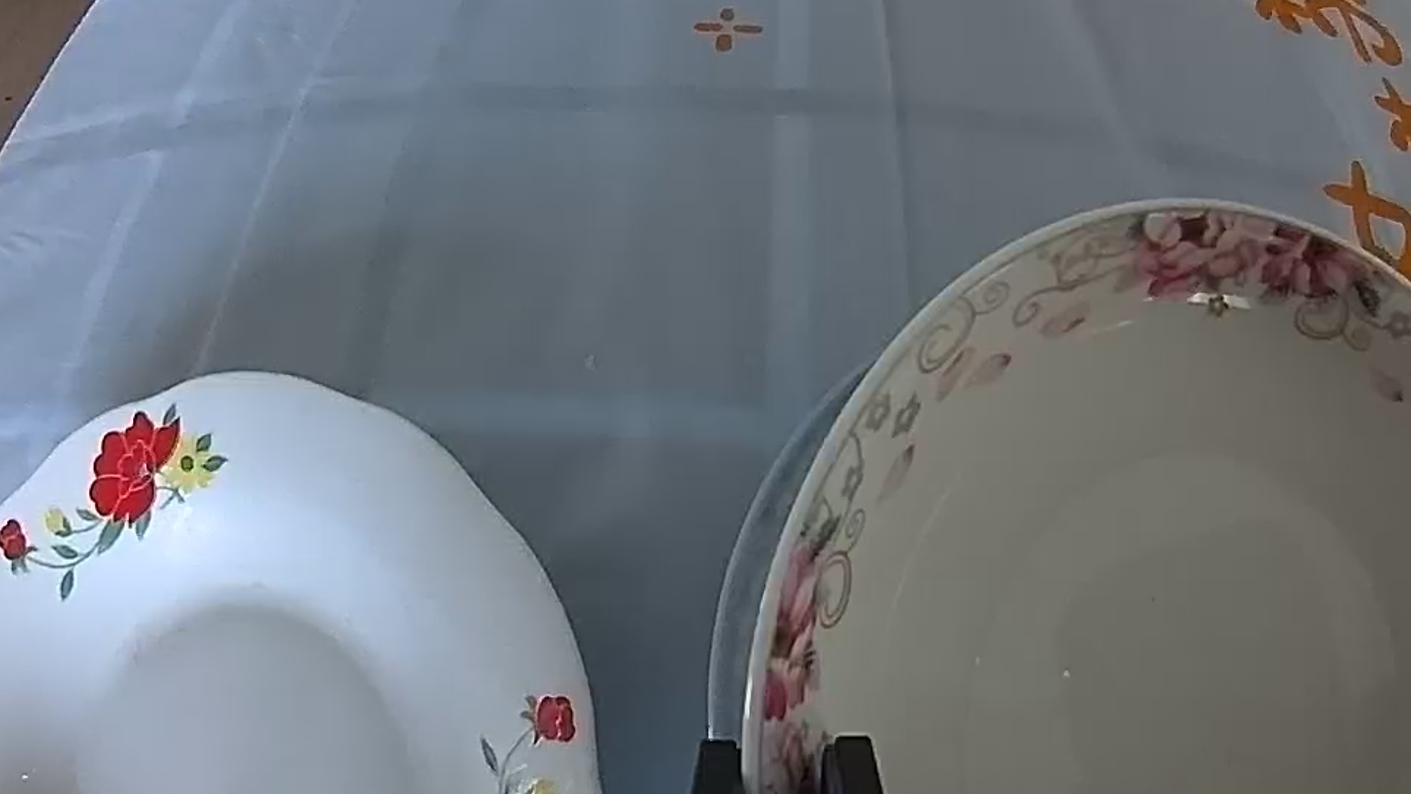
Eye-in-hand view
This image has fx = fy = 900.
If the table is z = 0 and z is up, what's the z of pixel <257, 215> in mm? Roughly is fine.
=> 0 mm.
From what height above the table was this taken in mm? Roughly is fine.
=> 182 mm.
